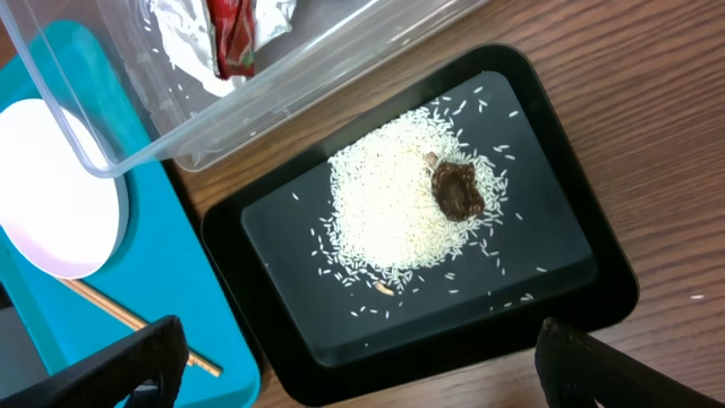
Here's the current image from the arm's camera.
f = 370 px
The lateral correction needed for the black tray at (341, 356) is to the left.
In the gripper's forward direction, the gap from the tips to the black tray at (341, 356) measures 17 centimetres.
